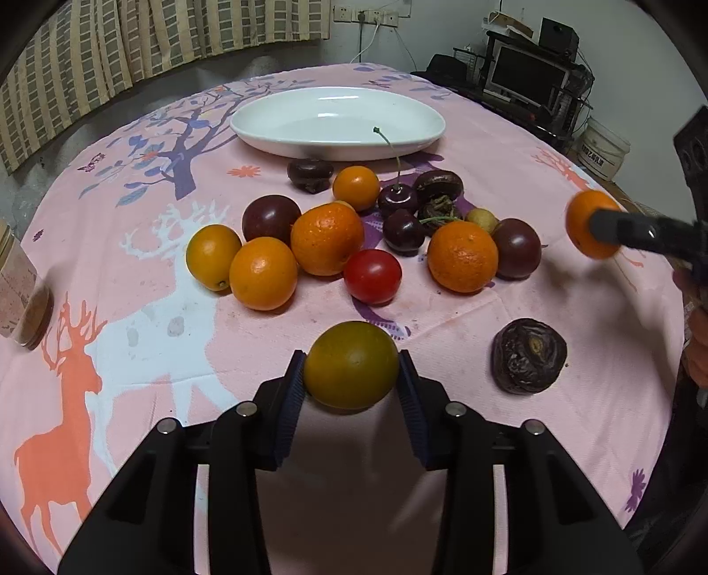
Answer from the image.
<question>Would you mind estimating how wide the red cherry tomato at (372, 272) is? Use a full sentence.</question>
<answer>The red cherry tomato at (372, 272) is approximately 30 mm in width.</answer>
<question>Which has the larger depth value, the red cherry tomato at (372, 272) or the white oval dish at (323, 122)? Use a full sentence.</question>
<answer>Seen from the camera, of the red cherry tomato at (372, 272) and the white oval dish at (323, 122) the further one is the white oval dish.</answer>
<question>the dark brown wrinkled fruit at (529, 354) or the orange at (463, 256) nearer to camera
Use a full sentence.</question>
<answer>In this photo, of the dark brown wrinkled fruit at (529, 354) and the orange at (463, 256), the one closer to the camera is the dark brown wrinkled fruit.</answer>
